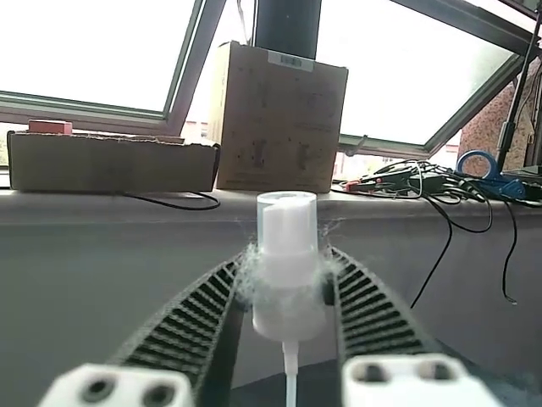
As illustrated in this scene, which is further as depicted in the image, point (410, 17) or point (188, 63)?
point (410, 17)

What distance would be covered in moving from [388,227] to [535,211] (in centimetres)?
48.5

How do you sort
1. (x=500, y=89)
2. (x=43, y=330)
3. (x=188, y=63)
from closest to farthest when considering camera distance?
1. (x=43, y=330)
2. (x=188, y=63)
3. (x=500, y=89)

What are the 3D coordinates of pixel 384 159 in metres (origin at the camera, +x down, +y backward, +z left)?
(-0.154, -1.387, -0.411)

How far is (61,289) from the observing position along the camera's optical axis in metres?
0.386

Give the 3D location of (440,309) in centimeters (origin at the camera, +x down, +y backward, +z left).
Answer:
(20.9, -75.1, -33.3)

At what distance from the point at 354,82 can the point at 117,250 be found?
2.918 feet

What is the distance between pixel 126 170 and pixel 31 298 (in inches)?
5.99

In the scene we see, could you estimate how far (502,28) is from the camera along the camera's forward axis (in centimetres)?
103.0

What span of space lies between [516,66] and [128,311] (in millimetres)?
1298

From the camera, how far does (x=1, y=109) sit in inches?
29.27

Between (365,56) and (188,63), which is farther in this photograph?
(365,56)

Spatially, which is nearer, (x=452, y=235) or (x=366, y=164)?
(x=452, y=235)

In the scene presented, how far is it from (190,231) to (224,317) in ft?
1.173

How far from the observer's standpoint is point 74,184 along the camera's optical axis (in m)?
0.367

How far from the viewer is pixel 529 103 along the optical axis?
1311 millimetres

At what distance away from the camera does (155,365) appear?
8.5 centimetres

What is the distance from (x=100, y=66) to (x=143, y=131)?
159 mm

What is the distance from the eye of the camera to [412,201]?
26.47 inches

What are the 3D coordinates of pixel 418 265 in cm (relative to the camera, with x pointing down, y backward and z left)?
(11.6, -69.9, -27.0)

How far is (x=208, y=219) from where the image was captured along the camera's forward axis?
1.517 ft

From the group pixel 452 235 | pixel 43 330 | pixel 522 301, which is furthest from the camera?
pixel 522 301

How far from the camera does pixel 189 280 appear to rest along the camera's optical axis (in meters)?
0.460
